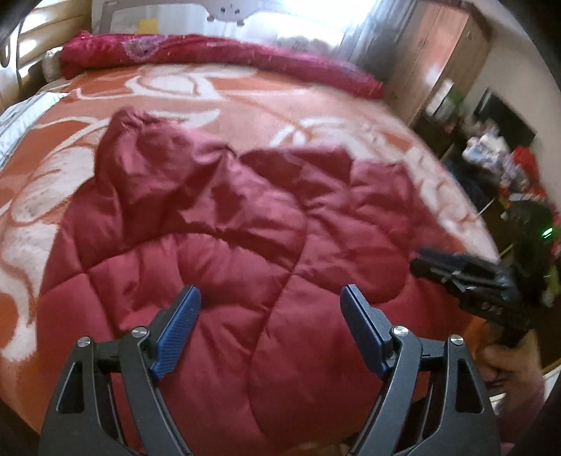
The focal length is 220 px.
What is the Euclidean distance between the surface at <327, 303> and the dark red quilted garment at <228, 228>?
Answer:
0.087m
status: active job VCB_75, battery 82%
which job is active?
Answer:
VCB_75
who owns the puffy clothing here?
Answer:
Can't tell who owns it from the photo.
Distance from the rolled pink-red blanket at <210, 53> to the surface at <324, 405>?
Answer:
1.112m
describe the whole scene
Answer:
A dark red quilted garment is spread on a bed with an orange and white patterned cover, and a rolled pink-red bedding item lies behind it. Black gripper fingers with blue inner tips come in from the bottom, and a hand and another black device are at the right. The background on the right is blurry clutter.
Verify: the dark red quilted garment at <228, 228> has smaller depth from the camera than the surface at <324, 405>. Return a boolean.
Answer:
False
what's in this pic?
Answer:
A dark red puffy garment laid out on a bed with an orange and white patterned cover, with black gripper fingers in front of it.
